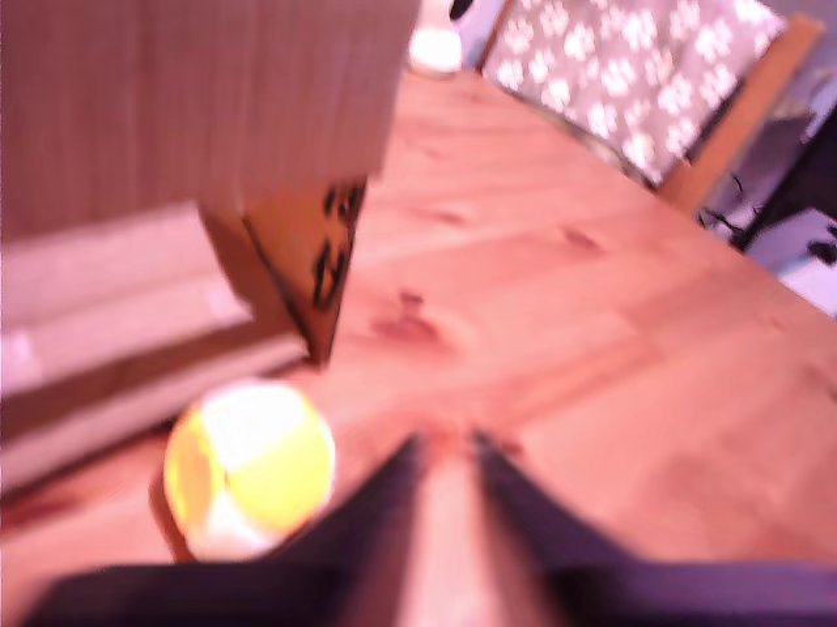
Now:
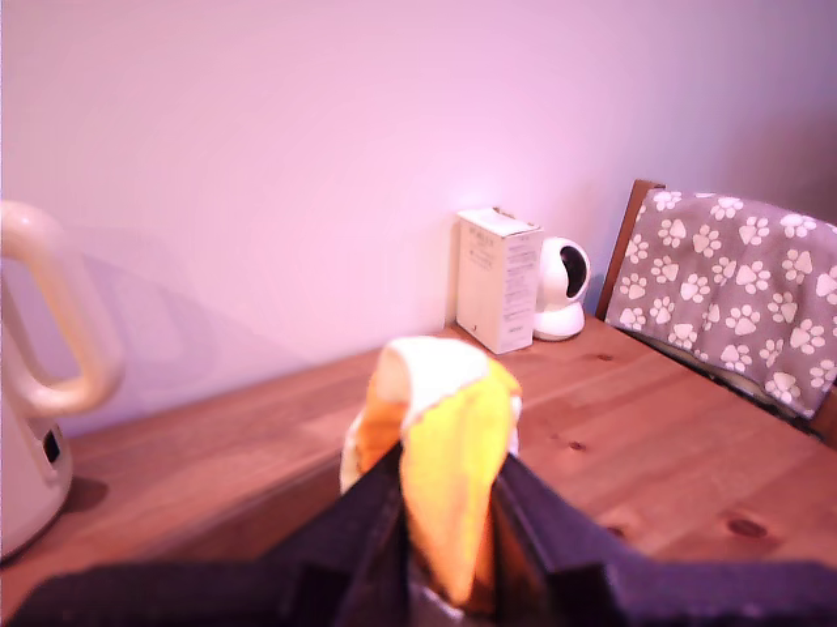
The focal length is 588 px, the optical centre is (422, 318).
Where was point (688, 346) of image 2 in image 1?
[559, 109]
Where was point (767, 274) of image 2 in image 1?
[653, 30]
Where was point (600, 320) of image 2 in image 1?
[479, 73]
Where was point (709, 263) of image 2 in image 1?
[600, 13]
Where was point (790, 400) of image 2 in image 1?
[644, 165]
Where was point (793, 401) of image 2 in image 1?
[646, 166]
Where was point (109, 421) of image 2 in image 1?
out of view
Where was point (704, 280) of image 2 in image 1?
[590, 33]
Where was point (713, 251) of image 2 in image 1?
[607, 0]
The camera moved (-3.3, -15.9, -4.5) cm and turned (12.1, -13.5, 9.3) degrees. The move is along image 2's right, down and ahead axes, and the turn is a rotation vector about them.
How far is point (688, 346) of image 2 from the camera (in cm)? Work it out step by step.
In image 1: (559, 109)
Lens distortion: small
Without the rotation = (559, 109) rotated by (-12.1, 13.5, -9.3) degrees = (676, 199)
Shift in y = 199 - 346 = -147 px
Pixels from centre = 199 - 318 = -119 px
Depth = (focal length * move down - pixels from centre * move ahead) / shift = (588 * (-15.9) - (-119) * (-4.5)) / (-147) = (-9349.2 - 535.5) / (-147) = -9884.7 / (-147) = 67.2 cm
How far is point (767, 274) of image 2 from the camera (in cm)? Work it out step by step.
In image 1: (653, 30)
Lens distortion: small
Without the rotation = (653, 30) rotated by (-12.1, 13.5, -9.3) degrees = (758, 103)
Shift in y = 103 - 274 = -171 px
Pixels from centre = 103 - 318 = -215 px
Depth = (focal length * move down - pixels from centre * move ahead) / shift = (588 * (-15.9) - (-215) * (-4.5)) / (-171) = (-9349.2 - 967.5) / (-171) = -10316.7 / (-171) = 60.3 cm
